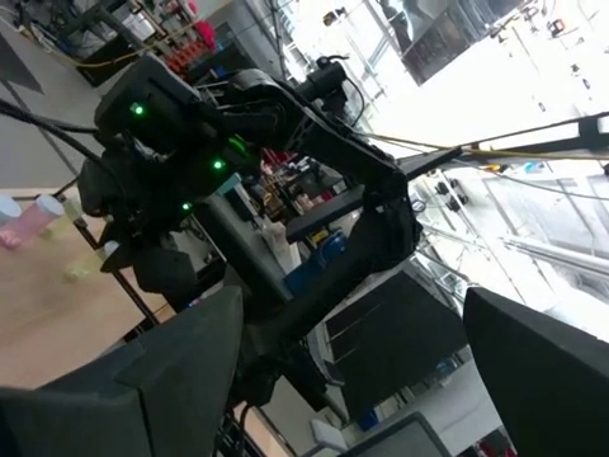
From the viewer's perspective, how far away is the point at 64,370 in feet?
1.249

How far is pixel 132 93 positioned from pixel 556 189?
3.979m

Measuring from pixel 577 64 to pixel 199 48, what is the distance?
11.221 feet

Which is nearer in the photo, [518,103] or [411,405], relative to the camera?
[518,103]

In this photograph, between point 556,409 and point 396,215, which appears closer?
point 556,409

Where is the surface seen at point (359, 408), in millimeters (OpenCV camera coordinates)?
(612, 1982, 4485)

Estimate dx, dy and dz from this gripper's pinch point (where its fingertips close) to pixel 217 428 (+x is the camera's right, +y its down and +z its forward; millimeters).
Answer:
(-33, 23, -20)

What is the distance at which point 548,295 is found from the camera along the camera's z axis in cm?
426.0

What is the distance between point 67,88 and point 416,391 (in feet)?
14.838

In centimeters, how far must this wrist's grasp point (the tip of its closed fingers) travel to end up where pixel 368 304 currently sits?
581.0

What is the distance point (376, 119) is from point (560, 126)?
2853 millimetres

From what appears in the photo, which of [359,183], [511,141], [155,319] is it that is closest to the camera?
[359,183]

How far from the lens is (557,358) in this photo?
69mm

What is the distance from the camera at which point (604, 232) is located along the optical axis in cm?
334.0

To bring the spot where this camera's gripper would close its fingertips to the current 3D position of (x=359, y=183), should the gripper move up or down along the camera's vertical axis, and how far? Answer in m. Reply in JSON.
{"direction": "up", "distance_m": 0.072}

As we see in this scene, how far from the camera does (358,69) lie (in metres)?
4.616

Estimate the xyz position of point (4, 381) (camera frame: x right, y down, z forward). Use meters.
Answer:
(-0.232, 0.118, 0.321)

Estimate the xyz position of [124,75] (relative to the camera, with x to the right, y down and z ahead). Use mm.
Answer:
(-155, -132, 360)

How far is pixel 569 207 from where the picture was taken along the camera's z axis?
11.726ft

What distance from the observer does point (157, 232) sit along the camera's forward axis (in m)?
0.428

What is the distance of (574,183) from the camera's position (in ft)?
11.045

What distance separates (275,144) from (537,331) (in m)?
0.349

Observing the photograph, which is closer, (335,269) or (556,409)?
(556,409)

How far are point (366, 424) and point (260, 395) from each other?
447.7 centimetres

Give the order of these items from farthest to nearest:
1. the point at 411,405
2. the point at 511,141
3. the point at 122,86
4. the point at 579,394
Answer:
1. the point at 411,405
2. the point at 511,141
3. the point at 122,86
4. the point at 579,394

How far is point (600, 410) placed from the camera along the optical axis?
6.0 centimetres

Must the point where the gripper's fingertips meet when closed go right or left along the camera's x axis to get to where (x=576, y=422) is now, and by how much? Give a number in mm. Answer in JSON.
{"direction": "right", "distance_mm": 30}
